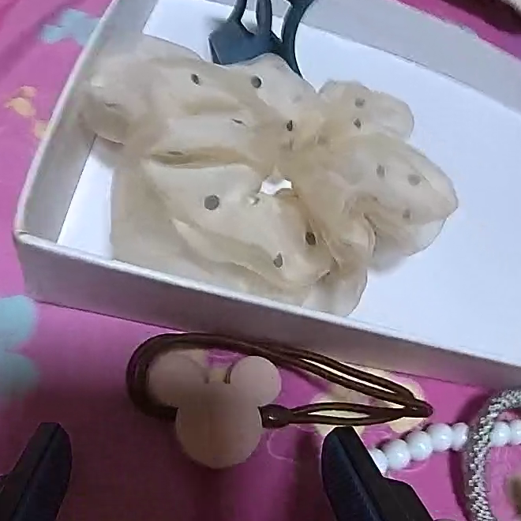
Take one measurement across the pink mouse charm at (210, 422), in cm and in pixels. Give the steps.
Actual size ≈ 2.8 cm
Opposite edges: (207, 467), (215, 367)
Size in the image = √((215 − 207)² + (467 − 367)²) = 100 px
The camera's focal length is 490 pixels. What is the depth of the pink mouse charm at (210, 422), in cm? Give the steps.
Distance = focal length × actual size / size in the image = 490 × 2.8 / 100 = 13.7 cm
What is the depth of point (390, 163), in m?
0.144
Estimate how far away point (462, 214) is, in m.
0.187
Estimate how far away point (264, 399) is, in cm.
13.3
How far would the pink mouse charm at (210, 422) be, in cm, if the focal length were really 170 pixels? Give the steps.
Distance = focal length × actual size / size in the image = 170 × 2.8 / 100 = 4.8 cm
